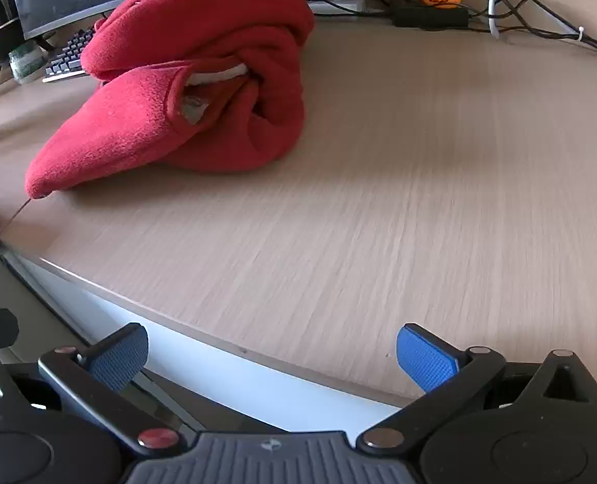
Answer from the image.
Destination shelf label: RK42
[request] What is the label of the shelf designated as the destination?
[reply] The destination shelf is labelled RK42.
[request] Please estimate how far the wooden table near <420, 197> lies from point <322, 374>. In inches, please. Digits only.
[reply] 5.1
[request] Could you estimate how far the wooden table near <420, 197> is from the camera, in inches? Digits only.
[reply] 9.2
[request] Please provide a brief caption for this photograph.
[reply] Gripper facing a desk with red fabric
[request] I want to know how far point <25, 221> is from the camera. In inches, please. Digits only.
[reply] 10.6
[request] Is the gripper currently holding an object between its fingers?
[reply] No, the gripper's fingers are empty.
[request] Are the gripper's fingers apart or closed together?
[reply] Apart
